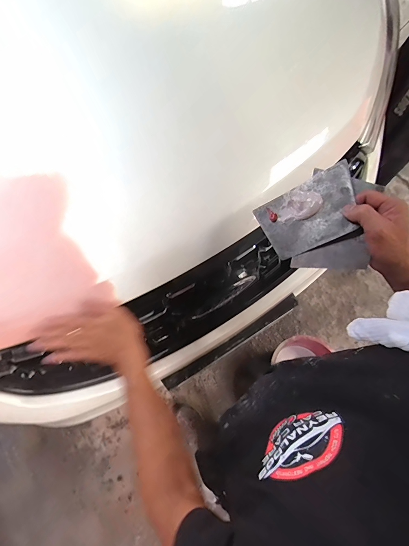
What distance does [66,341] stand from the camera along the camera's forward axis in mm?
479

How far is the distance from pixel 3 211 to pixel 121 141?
82.3 cm

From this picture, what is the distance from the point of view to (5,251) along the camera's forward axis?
45.5 centimetres

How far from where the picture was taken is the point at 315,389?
0.328 m

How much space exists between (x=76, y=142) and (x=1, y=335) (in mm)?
904

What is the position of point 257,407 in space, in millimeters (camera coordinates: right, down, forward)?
(73, 184, 400)

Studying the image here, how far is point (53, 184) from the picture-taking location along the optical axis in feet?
1.508

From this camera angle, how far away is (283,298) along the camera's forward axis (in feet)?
2.647

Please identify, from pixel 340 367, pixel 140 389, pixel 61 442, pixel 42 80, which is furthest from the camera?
pixel 61 442

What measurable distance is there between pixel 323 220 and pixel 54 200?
16.20 inches

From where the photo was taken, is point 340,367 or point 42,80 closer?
point 340,367

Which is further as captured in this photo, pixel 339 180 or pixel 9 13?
pixel 9 13

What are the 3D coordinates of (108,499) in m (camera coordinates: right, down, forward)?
(-0.397, 0.933, 1.171)

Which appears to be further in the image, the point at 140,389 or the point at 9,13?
the point at 9,13

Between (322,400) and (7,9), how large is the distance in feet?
4.004

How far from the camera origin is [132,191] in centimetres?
128.8

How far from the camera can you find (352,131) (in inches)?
31.13

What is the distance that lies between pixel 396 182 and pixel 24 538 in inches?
99.92

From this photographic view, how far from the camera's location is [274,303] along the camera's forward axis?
2.616ft

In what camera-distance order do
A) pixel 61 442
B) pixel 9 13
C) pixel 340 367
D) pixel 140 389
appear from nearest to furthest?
pixel 340 367 < pixel 140 389 < pixel 9 13 < pixel 61 442

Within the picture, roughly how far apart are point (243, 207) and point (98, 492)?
134.2 cm

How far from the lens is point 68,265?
1.569 feet

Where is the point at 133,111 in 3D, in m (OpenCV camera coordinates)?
(-0.264, -0.591, 1.101)
